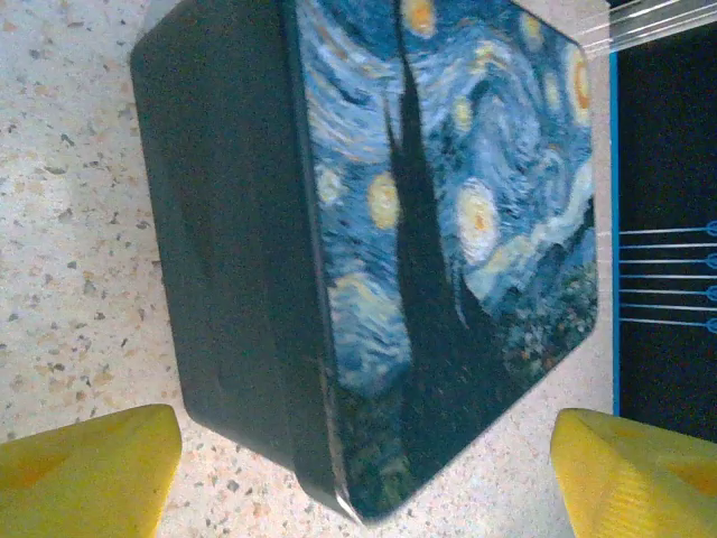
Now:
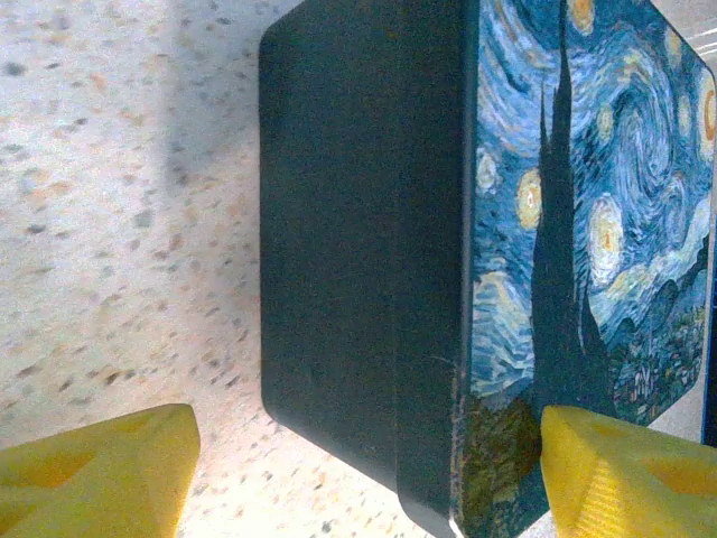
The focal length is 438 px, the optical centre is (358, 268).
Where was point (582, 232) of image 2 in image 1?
moved
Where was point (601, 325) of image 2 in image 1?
moved
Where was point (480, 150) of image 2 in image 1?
moved
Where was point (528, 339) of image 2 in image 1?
moved
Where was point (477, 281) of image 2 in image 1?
moved
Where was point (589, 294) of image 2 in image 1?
moved
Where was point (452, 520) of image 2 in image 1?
moved
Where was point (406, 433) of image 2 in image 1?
moved
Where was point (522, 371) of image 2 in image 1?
moved
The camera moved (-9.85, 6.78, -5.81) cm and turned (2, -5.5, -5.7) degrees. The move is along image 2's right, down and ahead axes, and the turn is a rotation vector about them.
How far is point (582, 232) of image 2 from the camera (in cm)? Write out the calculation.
Match in image 1: it moved, so can't triangulate
Depth ≈ 10.1 cm
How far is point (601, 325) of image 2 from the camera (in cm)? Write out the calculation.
Match in image 1: it moved, so can't triangulate
Depth ≈ 11.2 cm
